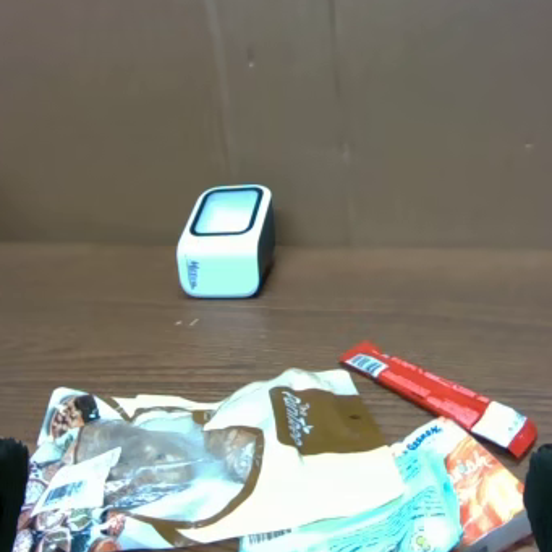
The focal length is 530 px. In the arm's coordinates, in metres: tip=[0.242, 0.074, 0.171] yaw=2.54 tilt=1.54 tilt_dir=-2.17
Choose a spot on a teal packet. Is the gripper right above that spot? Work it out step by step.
Teal packet: pixel (402, 536)
Spot straight below the gripper: below the picture
Offset right in the picture ≈ 0.040 m
Offset up in the picture ≈ 0.093 m
Picture right, in the arm's axes = (cos(yaw), sin(yaw)) = (cos(2.54), sin(2.54)) = (-0.824, 0.566)
Picture up, in the arm's axes = (-sin(yaw), cos(yaw)) = (-0.566, -0.824)
Move = offset right * picture right + offset up * picture up = 0.040 * (-0.824, 0.566) + 0.093 * (-0.566, -0.824) = (-0.086, -0.054) m
Goal = tip + move = (0.242, 0.074) + (-0.086, -0.054) = (0.156, 0.020) m
Distance to move = sqrt((-0.086)^2 + (-0.054)^2) = 0.102 m
Lined up (within 0.02 m)? 0.102 >= 0.02, so no
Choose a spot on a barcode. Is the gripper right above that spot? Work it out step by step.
Barcode: pixel (363, 361)
Spot straight below the gripper: below the picture
Offset right in the picture ≈ 0.047 m
Offset up in the picture ≈ 0.278 m
Picture right, in the arm's axes = (cos(yaw), sin(yaw)) = (cos(2.54), sin(2.54)) = (-0.824, 0.566)
Picture up, in the arm's axes = (-sin(yaw), cos(yaw)) = (-0.566, -0.824)
Move = offset right * picture right + offset up * picture up = 0.047 * (-0.824, 0.566) + 0.278 * (-0.566, -0.824) = (-0.196, -0.202) m
Goal = tip + move = (0.242, 0.074) + (-0.196, -0.202) = (0.046, -0.128) m
Distance to move = sqrt((-0.196)^2 + (-0.202)^2) = 0.281 m
Lined up (within 0.02 m)? 0.281 >= 0.02, so no
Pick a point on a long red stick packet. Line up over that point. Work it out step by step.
Long red stick packet: pixel (481, 415)
Spot straight below the gripper: below the picture
Offset right in the picture ≈ 0.113 m
Offset up in the picture ≈ 0.198 m
Picture right, in the arm's axes = (cos(yaw), sin(yaw)) = (cos(2.54), sin(2.54)) = (-0.824, 0.566)
Picture up, in the arm's axes = (-sin(yaw), cos(yaw)) = (-0.566, -0.824)
Move = offset right * picture right + offset up * picture up = 0.113 * (-0.824, 0.566) + 0.198 * (-0.566, -0.824) = (-0.205, -0.099) m
Goal = tip + move = (0.242, 0.074) + (-0.205, -0.099) = (0.037, -0.025) m
Distance to move = sqrt((-0.205)^2 + (-0.099)^2) = 0.228 m
Lined up to begin with (within 0.02 m)? 0.228 >= 0.02, so no
